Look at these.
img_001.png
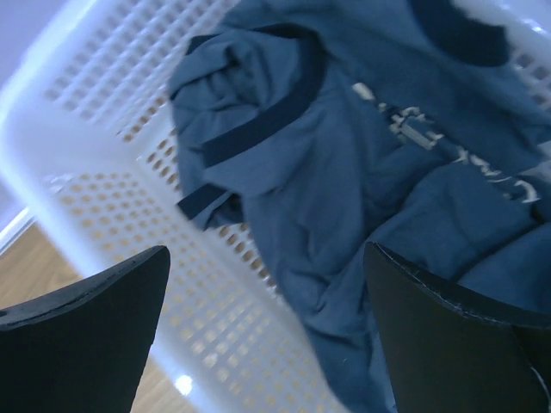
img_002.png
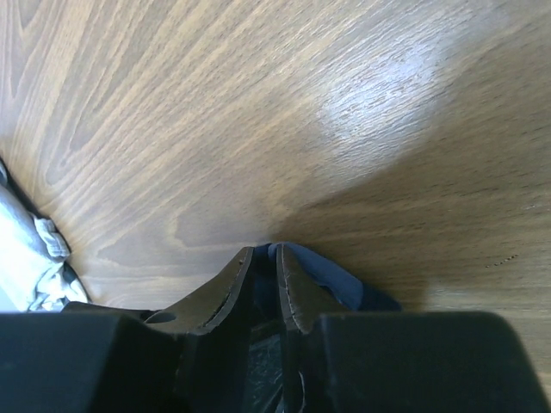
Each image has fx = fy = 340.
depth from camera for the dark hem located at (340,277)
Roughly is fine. It's roughly 140 millimetres from the lens.
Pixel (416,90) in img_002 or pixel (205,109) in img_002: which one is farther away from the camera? The more distant is pixel (205,109) in img_002.
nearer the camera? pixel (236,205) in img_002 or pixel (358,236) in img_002 Pixel (358,236) in img_002 is nearer.
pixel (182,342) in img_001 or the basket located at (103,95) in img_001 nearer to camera Pixel (182,342) in img_001, it seems.
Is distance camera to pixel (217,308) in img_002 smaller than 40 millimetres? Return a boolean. False
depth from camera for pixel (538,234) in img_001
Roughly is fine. That's 199 millimetres.
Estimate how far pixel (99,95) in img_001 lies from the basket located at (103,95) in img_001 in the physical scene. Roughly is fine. It's about 3 millimetres.
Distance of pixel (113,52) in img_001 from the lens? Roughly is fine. Around 235 millimetres.
